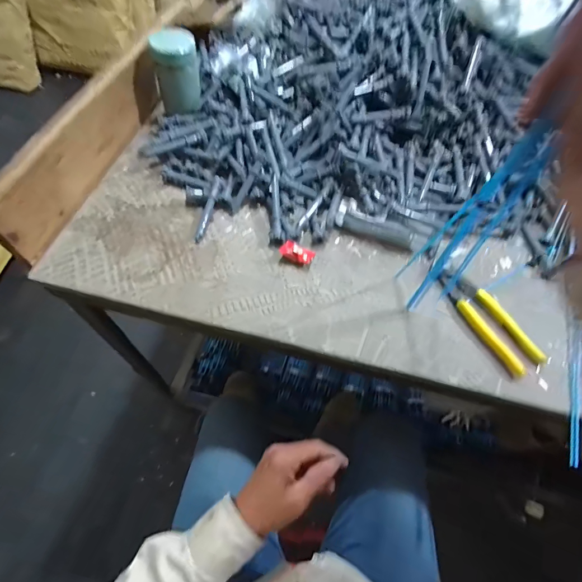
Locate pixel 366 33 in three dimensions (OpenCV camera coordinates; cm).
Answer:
(11.8, -40.1, 55.6)

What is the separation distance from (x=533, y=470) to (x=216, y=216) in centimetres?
91.5

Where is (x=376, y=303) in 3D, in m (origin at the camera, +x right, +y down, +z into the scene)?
(0.106, 0.016, 0.441)

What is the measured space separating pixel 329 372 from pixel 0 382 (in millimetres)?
981

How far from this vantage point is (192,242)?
471 millimetres

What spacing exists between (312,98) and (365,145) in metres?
0.111

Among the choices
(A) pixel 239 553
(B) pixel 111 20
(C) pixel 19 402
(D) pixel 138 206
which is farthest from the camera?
(B) pixel 111 20

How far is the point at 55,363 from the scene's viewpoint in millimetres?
1083

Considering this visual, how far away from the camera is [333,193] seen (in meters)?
0.504

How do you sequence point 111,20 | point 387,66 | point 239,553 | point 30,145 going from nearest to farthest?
1. point 239,553
2. point 30,145
3. point 387,66
4. point 111,20

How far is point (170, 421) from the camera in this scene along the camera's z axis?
3.440ft

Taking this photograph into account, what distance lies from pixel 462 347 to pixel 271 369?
708 millimetres

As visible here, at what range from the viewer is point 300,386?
1048 millimetres

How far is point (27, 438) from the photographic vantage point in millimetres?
1002

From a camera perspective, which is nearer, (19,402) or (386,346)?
(386,346)

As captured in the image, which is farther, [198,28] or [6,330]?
[6,330]

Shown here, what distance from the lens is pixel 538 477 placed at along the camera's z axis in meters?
0.823

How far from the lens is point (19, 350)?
43.64 inches

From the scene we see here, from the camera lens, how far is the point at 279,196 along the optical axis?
1.621 feet

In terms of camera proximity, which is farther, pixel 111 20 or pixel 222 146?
pixel 111 20

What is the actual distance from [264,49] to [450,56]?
29.0cm

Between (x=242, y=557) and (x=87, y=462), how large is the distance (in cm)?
86.8

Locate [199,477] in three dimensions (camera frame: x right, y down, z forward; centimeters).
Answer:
(-14.2, 28.9, 55.4)
